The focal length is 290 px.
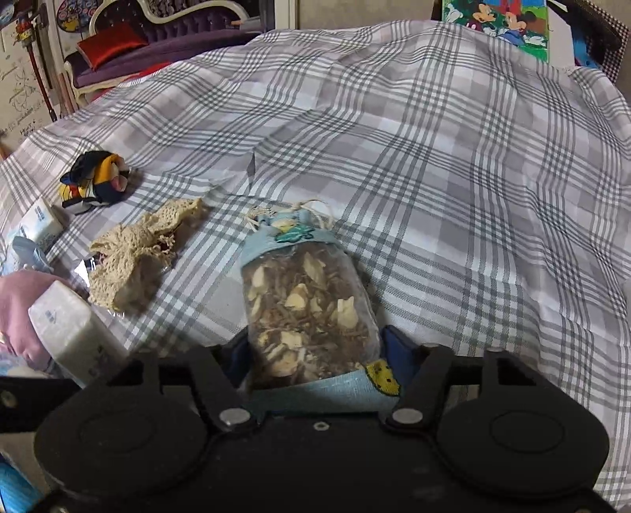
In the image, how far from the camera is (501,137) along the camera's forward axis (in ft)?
0.960

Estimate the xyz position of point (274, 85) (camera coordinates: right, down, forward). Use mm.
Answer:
(-68, -238, 350)

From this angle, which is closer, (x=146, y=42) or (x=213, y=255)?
(x=213, y=255)

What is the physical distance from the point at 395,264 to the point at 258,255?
0.092 m

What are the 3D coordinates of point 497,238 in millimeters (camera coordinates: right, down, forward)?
(142, -18, 211)

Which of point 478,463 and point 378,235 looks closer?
point 478,463

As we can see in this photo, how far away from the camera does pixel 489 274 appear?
184 millimetres

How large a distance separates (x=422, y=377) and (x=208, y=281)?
0.478 feet

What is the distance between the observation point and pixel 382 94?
31.7cm

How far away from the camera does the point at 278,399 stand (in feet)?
0.327

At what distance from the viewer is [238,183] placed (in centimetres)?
23.4

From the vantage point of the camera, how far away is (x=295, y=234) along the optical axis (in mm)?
138

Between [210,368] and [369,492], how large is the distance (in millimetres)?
56

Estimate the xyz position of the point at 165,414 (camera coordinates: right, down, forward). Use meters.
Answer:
(-0.034, 0.034, 0.051)

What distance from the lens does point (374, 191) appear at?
232mm

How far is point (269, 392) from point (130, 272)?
12.5cm

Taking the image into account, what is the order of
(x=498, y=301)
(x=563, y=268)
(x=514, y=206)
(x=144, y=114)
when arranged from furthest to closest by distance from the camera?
(x=144, y=114) → (x=514, y=206) → (x=563, y=268) → (x=498, y=301)

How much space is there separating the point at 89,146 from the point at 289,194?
292 mm

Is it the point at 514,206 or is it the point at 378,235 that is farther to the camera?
the point at 514,206

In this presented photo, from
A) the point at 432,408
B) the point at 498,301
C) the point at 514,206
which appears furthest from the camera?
the point at 514,206

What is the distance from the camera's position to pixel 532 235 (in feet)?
0.724

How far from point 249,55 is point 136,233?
1.241 ft

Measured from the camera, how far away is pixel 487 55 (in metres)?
0.312
